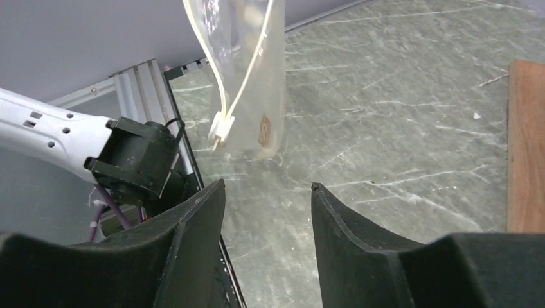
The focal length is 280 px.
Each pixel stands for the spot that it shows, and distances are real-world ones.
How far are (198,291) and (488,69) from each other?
1.910 feet

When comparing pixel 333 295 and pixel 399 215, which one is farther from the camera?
pixel 399 215

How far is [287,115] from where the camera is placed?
18.46 inches

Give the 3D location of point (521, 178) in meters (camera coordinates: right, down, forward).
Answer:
(0.329, 0.034, 0.371)

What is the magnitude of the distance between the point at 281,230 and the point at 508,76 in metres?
0.463

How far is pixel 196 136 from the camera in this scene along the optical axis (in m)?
0.467

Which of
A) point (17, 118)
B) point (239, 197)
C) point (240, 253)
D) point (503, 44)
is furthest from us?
point (503, 44)

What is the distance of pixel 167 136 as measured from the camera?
12.46 inches

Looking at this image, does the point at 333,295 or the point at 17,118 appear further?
the point at 17,118

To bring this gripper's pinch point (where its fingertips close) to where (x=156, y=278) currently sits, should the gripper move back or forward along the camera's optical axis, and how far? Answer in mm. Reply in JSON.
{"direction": "back", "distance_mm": 83}

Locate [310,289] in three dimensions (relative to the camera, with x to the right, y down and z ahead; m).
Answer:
(0.041, 0.169, 0.342)

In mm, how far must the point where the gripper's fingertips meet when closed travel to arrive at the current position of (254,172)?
278

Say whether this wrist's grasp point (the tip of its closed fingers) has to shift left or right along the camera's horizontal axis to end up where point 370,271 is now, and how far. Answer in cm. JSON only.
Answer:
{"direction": "right", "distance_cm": 2.4}

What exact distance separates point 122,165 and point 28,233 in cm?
26.3

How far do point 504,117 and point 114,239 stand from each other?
54.2cm

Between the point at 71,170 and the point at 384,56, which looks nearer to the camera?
the point at 71,170

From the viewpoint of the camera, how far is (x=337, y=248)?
0.272 ft

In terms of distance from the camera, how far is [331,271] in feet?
0.296

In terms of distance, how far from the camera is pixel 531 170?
14.78 inches

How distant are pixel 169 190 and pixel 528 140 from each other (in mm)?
509

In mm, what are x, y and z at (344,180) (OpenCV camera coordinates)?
(98, 41, 406)

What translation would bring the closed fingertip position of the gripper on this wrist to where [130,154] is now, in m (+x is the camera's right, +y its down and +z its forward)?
(-0.148, -0.016, 0.141)

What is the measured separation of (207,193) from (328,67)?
44.7cm

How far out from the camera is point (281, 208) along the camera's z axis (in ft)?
1.291

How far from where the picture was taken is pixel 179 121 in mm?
472

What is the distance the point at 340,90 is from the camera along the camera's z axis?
0.486 meters

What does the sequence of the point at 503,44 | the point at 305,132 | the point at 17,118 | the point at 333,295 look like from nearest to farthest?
1. the point at 333,295
2. the point at 17,118
3. the point at 305,132
4. the point at 503,44
